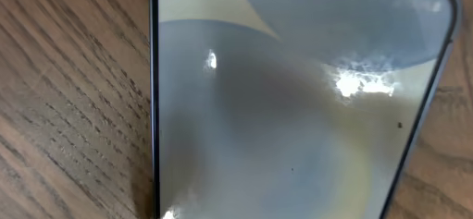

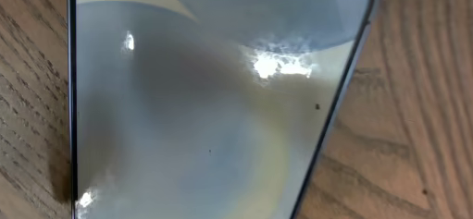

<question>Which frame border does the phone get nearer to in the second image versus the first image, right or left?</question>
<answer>Left.</answer>
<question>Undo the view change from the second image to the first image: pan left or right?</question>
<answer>Right.</answer>
